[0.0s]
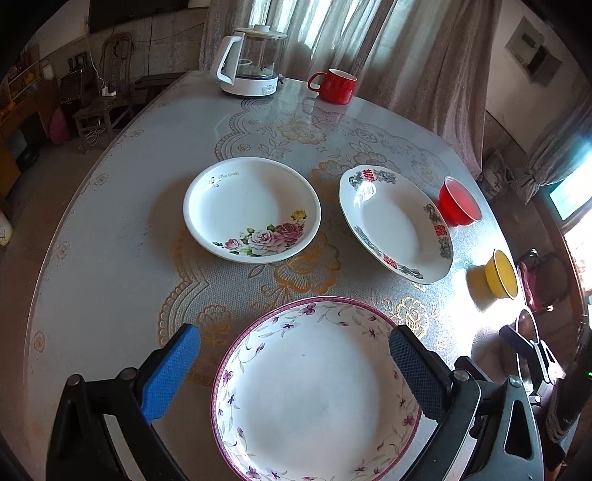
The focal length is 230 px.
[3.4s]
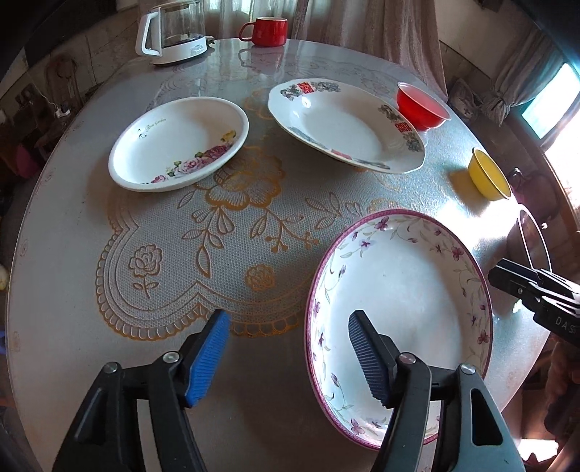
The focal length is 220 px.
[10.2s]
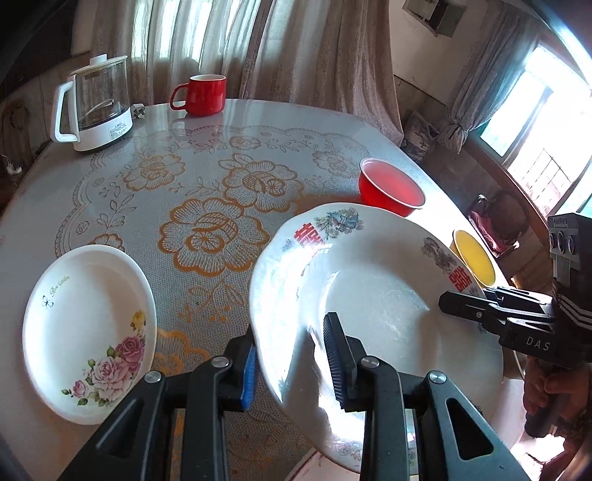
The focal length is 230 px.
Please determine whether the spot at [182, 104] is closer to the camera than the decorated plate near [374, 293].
No.
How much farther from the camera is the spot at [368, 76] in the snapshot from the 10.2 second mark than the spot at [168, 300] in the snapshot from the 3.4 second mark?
107.9 centimetres.
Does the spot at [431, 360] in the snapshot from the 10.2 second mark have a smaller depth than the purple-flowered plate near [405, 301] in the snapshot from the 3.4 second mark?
Yes.
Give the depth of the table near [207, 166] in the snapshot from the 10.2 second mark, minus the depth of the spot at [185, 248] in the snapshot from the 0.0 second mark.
6.4 centimetres.
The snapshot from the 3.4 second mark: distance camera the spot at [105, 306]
13.0 centimetres.
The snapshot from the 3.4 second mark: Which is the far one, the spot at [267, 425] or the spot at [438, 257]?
The spot at [438, 257].
